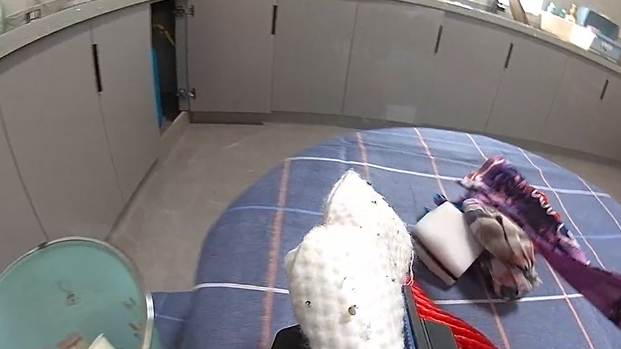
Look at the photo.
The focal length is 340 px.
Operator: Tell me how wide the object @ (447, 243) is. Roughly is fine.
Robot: 6 cm
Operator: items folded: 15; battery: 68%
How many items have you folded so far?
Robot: I have folded 15 items so far.
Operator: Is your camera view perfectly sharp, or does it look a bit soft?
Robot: It looks a bit soft, without much fine detail.
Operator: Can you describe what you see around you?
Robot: I see a table covered with a blue cloth with pale and reddish lines, and a bundle of patterned fabric lying on it. A white textured item is close to me, and there is a round teal container at the lower left. Behind the table, grey cabinets run along the wall, and one of them is open.
